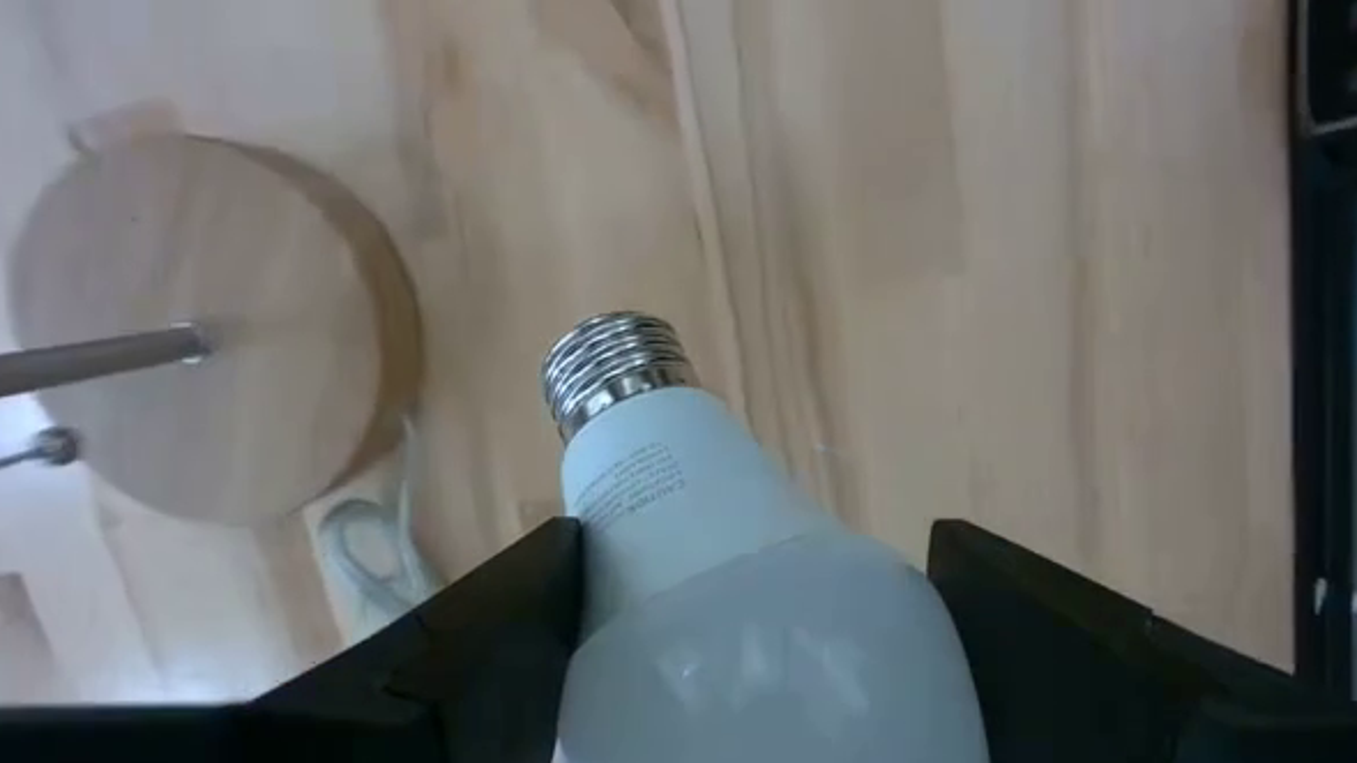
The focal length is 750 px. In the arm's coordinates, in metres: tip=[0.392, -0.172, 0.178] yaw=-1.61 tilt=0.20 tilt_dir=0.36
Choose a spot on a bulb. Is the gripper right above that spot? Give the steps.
Bulb: pixel (768, 699)
Where the gripper would land: (760, 551)
Error right in the image: about 0.000 m
Error up in the image: about -0.008 m
Image right, in the arm's axes = (cos(yaw), sin(yaw)) = (cos(-1.61), sin(-1.61)) = (-0.039, -0.999)
Image up, in the arm's axes = (-sin(yaw), cos(yaw)) = (0.999, -0.039)
Move = error right * image right + error up * image up = 0.000 * (-0.039, -0.999) + (-0.008) * (0.999, -0.039) = (-0.008, 0.000) m
Target = tip + move = (0.392, -0.172) + (-0.008, 0.000) = (0.384, -0.172) m
Distance to move = sqrt((-0.008)^2 + 0.000^2) = 0.008 m
Lined up (within 0.02 m)? 0.008 < 0.02, so yes
